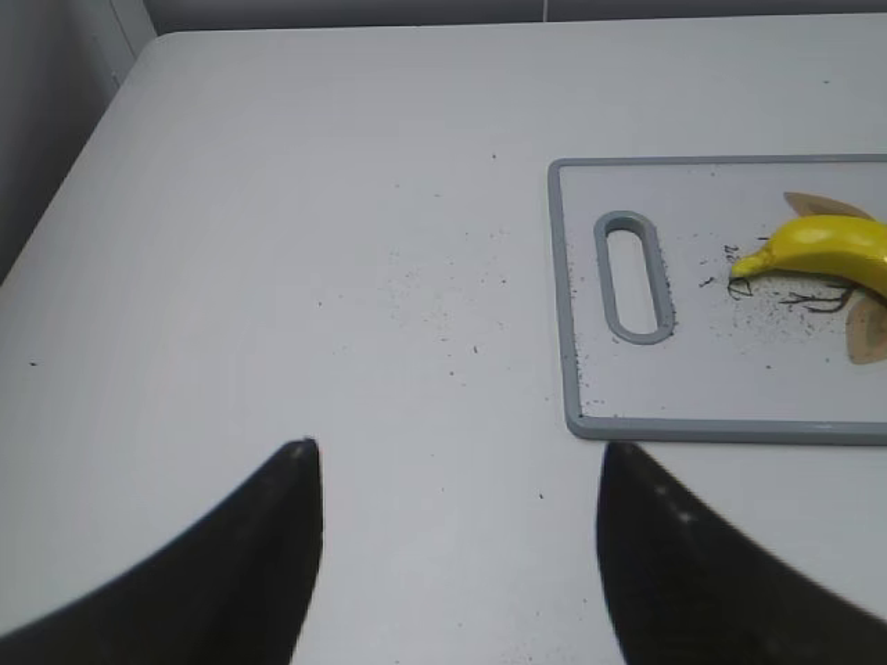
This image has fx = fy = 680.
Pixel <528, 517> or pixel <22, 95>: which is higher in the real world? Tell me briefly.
Of pixel <528, 517> and pixel <22, 95>, pixel <22, 95> is higher.
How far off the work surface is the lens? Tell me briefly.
The camera is 0.332 meters above the work surface.
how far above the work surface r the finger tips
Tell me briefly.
The fingertips are 0.218 meters off the work surface.
